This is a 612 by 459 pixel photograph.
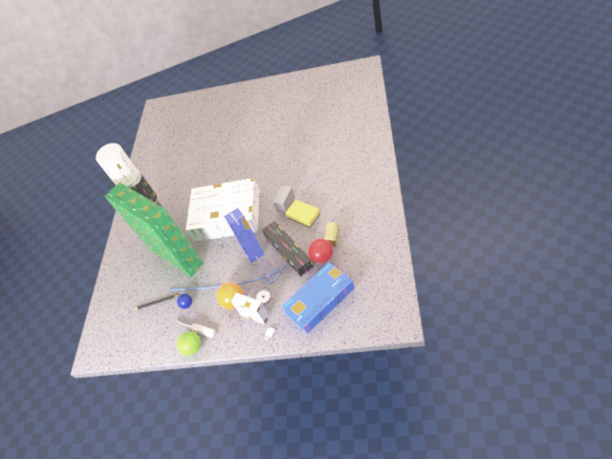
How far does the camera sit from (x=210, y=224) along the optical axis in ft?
4.93

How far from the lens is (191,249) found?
4.696 ft

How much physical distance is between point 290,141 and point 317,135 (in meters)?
0.10

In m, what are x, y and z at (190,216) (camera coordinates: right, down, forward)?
(-0.353, -0.040, 1.539)

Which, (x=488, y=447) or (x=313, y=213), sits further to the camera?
(x=488, y=447)

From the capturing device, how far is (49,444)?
2.14 meters

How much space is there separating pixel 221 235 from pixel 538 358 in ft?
4.23

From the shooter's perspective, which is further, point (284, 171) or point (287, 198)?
point (284, 171)

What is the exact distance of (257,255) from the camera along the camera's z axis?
1457 millimetres

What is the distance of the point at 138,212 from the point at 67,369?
4.652ft

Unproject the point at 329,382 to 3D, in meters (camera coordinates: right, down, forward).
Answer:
(0.095, 0.617, 2.031)

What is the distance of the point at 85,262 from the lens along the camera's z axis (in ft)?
8.87

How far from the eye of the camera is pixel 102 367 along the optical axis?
1370mm

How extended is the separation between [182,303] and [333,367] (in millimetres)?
888

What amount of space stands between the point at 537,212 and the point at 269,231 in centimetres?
141.2

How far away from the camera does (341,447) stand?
1877mm

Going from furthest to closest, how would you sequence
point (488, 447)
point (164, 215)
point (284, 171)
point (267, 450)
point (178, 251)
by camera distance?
point (267, 450) → point (488, 447) → point (284, 171) → point (178, 251) → point (164, 215)

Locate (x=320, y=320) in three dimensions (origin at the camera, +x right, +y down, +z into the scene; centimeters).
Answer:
(3.8, 23.7, 130.5)

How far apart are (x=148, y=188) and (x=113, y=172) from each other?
131 millimetres

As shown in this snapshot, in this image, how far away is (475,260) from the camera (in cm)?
220.2

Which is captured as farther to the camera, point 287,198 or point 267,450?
point 267,450

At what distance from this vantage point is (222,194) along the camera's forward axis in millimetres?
1563

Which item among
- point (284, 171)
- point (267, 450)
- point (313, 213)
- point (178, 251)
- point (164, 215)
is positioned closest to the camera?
point (164, 215)
